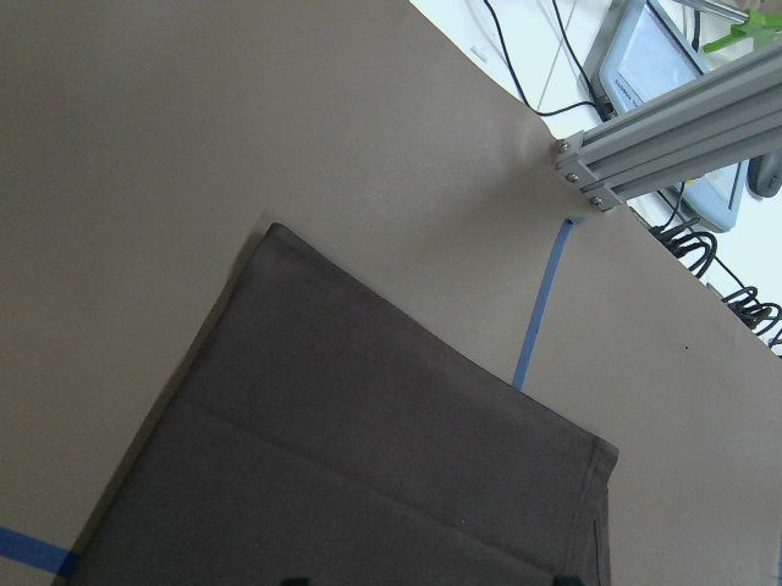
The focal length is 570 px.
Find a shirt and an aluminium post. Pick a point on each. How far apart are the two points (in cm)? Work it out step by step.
Shirt: pixel (367, 464), depth ≈ 33.2 cm
Aluminium post: pixel (660, 147), depth ≈ 40.8 cm
Gap in the image plane ≈ 29.2 cm
Depth gap = 40.8 - 33.2 = 7.6 cm
Distance = √(gap in the image plane² + depth gap²) = √(29.2² + 7.6²) = 30.2 cm
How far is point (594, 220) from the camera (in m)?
0.491
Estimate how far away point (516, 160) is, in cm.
44.8
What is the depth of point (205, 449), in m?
0.285
